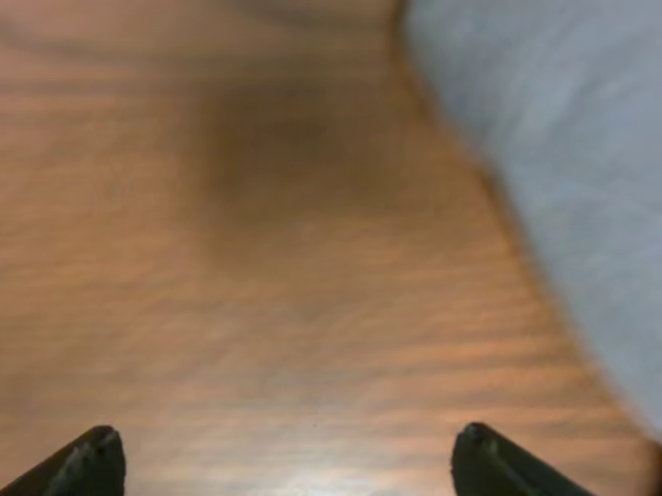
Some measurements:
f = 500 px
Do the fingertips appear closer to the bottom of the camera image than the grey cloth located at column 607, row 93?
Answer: yes
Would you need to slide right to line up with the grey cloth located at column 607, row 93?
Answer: yes
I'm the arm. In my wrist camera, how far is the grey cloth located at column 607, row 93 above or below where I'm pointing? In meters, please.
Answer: up 0.049 metres
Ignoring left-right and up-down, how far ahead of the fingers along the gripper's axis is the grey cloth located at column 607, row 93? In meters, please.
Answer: 0.163 metres
